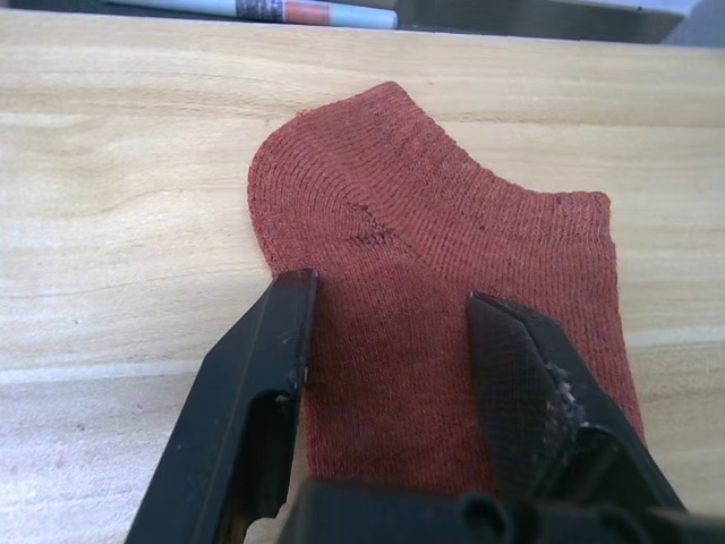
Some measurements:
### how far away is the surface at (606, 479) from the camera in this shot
About 61 millimetres

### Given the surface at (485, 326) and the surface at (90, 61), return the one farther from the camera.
The surface at (90, 61)

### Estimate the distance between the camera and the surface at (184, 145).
About 122 millimetres

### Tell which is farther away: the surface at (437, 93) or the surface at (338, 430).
The surface at (437, 93)

